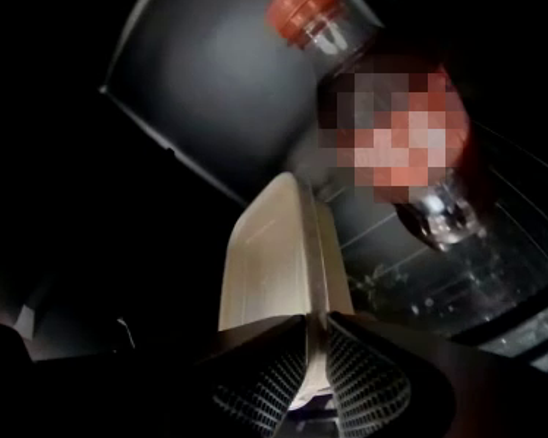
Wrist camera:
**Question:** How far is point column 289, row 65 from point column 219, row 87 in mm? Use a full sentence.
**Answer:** Measured in 3D, the distance from point column 289, row 65 to point column 219, row 87 is 90 mm.

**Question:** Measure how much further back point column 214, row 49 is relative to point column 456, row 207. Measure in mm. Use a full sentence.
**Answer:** The offset in depth of point column 214, row 49 relative to point column 456, row 207 is 129 mm.

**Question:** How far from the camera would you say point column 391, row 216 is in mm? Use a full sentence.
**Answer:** The depth at point column 391, row 216 is 280 mm.

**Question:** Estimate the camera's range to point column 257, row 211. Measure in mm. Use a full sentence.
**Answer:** The distance between the lens and point column 257, row 211 is 212 mm.

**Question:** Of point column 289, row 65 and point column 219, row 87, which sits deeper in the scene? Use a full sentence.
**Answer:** Out of point column 289, row 65 and point column 219, row 87, the one further from the camera is point column 219, row 87.

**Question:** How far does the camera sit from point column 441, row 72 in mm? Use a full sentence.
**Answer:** Point column 441, row 72 appears at a camera distance of 58 mm.

